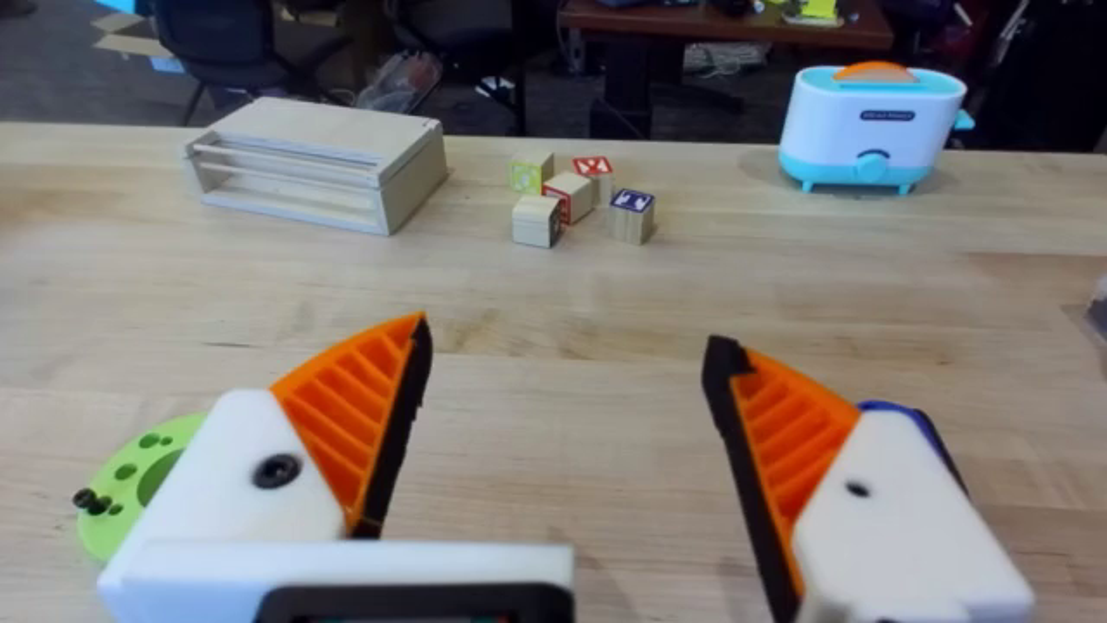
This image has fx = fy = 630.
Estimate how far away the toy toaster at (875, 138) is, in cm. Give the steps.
Real size ≈ 10.0 cm
Edges: (875, 183), (877, 62)
Size in pixels = √((877 − 875)² + (183 − 62)²) = 121 px
Depth = focal length × real size ÷ size in pixels = 630 × 10.0 ÷ 121 = 52.1 cm
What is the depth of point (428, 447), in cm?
34.9
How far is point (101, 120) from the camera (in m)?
2.771
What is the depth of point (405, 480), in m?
0.333
